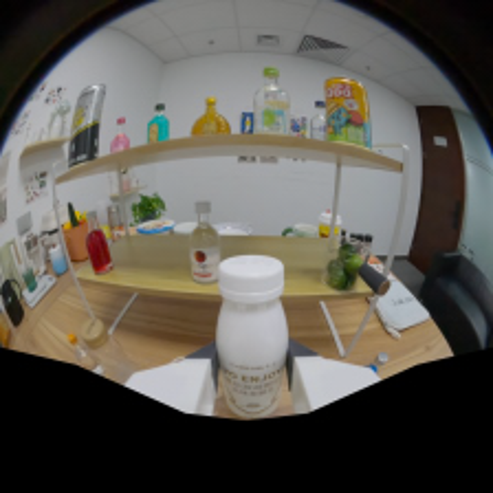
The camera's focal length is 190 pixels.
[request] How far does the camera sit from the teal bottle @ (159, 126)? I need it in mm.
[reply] roughly 249 millimetres
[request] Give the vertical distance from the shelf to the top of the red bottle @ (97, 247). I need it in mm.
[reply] roughly 88 millimetres
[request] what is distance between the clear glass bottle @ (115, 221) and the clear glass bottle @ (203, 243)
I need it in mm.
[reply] roughly 628 millimetres
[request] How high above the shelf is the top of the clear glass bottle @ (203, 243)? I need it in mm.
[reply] roughly 95 millimetres
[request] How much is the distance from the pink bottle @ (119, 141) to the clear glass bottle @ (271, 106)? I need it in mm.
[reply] roughly 286 millimetres
